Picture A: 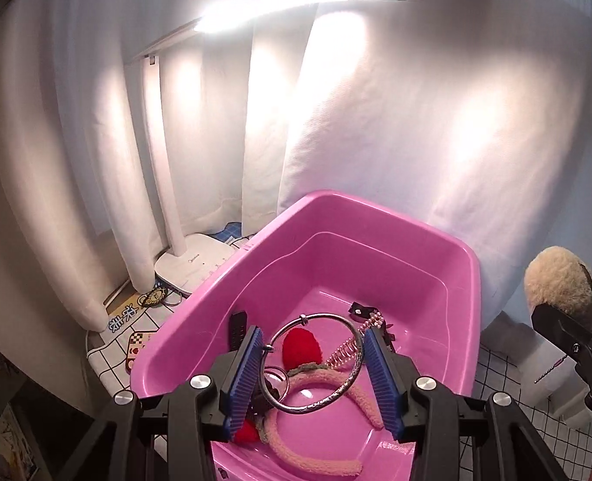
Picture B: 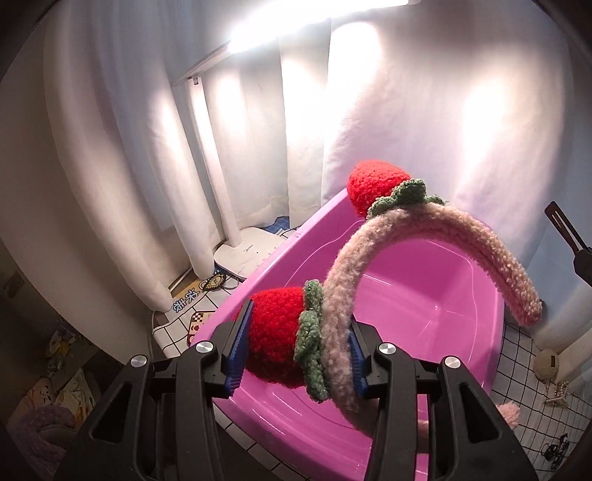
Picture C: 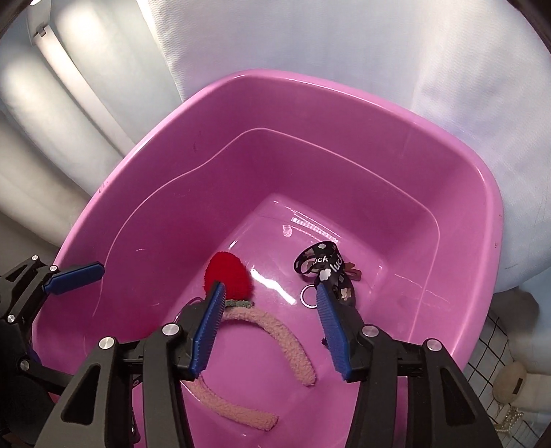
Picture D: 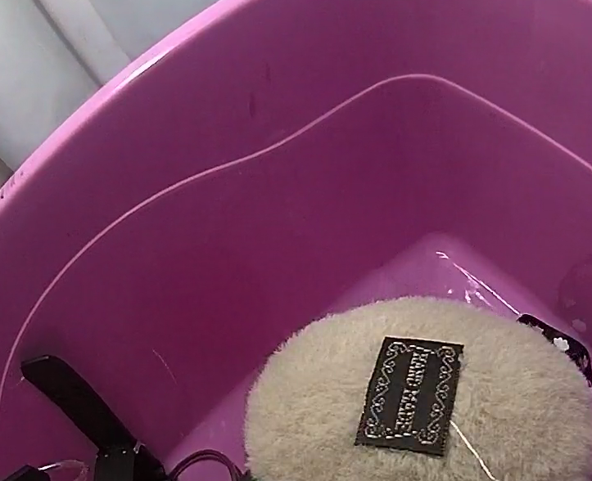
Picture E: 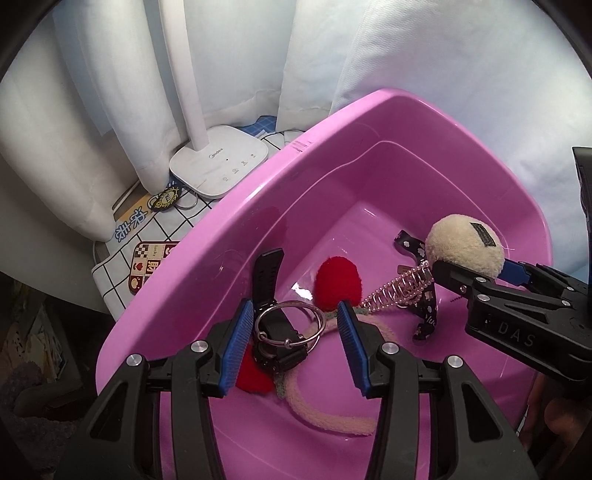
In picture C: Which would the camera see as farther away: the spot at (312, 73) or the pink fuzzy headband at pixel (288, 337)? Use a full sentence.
Of the spot at (312, 73) and the pink fuzzy headband at pixel (288, 337), the camera is farther from the pink fuzzy headband at pixel (288, 337).

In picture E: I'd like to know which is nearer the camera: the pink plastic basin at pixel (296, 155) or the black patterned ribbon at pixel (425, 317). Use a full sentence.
Between the black patterned ribbon at pixel (425, 317) and the pink plastic basin at pixel (296, 155), the nearer to the camera turns out to be the pink plastic basin.

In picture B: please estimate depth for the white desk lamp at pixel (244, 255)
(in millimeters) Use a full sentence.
From where the picture was taken, the white desk lamp at pixel (244, 255) is about 488 mm away.

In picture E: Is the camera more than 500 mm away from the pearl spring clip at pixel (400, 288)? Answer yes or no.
no

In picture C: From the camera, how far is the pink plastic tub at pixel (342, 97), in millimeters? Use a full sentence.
The pink plastic tub at pixel (342, 97) sits 137 mm from the camera.

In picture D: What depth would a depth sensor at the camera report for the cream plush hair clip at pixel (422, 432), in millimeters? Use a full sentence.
Relative to the camera, the cream plush hair clip at pixel (422, 432) sits at a depth of 81 mm.

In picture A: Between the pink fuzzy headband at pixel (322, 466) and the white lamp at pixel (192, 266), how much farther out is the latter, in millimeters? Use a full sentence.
The white lamp at pixel (192, 266) is more remote from the camera than the pink fuzzy headband at pixel (322, 466) by 254 mm.

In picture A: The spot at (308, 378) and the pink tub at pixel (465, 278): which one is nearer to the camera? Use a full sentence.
Measured from the camera, the closer of the spot at (308, 378) and the pink tub at pixel (465, 278) is the pink tub at pixel (465, 278).

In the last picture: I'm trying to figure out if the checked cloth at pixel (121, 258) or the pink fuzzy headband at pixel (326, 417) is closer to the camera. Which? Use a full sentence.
When the checked cloth at pixel (121, 258) and the pink fuzzy headband at pixel (326, 417) are compared by distance to the camera, the closer is the pink fuzzy headband.

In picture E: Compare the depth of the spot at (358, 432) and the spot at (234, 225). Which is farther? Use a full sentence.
Depth comparison of the spot at (358, 432) and the spot at (234, 225): the farther is the spot at (358, 432).

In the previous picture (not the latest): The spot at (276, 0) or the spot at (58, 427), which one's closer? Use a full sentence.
Between the spot at (58, 427) and the spot at (276, 0), the one more in the foreground is the spot at (276, 0).

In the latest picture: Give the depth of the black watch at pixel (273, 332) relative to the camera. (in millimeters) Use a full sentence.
The range from the camera to the black watch at pixel (273, 332) is 182 mm.

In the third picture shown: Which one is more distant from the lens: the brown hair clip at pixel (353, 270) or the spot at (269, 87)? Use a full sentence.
Between the brown hair clip at pixel (353, 270) and the spot at (269, 87), the object deeper in the scene is the brown hair clip at pixel (353, 270).

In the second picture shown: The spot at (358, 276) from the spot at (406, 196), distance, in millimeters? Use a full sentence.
The distance of the spot at (358, 276) from the spot at (406, 196) is about 57 mm.

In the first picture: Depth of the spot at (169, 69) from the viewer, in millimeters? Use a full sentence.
Seen from the camera, the spot at (169, 69) lies at a depth of 298 mm.

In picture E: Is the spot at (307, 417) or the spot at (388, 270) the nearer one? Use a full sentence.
Of the spot at (307, 417) and the spot at (388, 270), nearest the camera position is the spot at (307, 417).

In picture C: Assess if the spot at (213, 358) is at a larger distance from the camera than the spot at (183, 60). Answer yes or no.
yes

